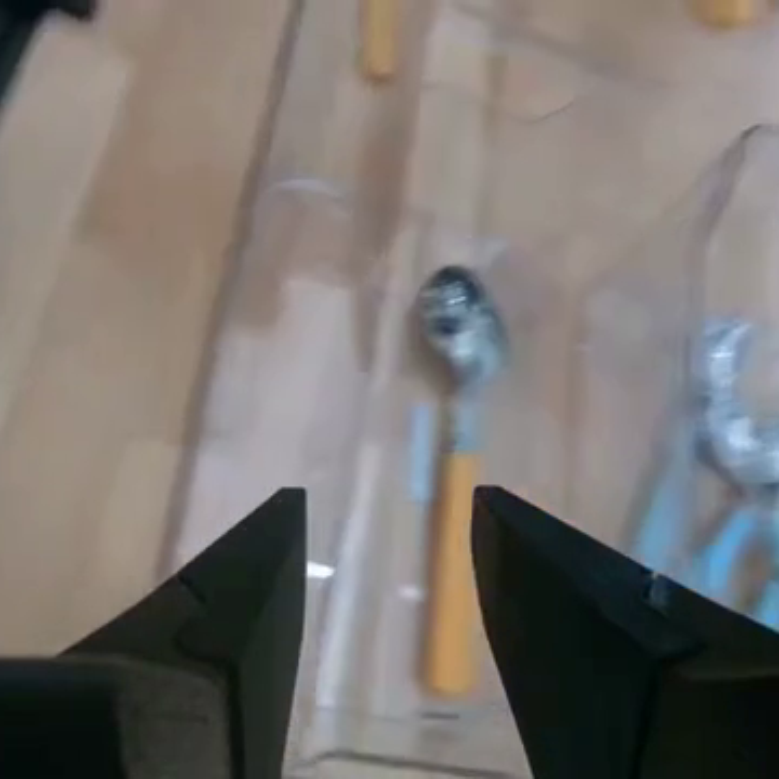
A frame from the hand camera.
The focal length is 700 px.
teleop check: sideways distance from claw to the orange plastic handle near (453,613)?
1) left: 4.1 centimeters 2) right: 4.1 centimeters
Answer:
2
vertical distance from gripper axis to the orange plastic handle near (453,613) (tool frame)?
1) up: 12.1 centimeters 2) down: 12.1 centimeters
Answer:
2
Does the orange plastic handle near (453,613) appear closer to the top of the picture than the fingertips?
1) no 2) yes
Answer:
1
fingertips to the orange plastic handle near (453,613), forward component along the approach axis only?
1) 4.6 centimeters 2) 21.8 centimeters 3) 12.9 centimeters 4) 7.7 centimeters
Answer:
3
